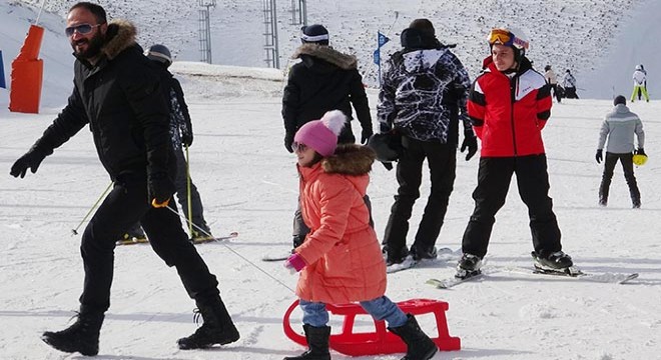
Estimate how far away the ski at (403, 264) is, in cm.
1294.5
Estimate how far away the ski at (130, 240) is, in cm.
1603.1
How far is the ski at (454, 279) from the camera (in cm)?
1172.7
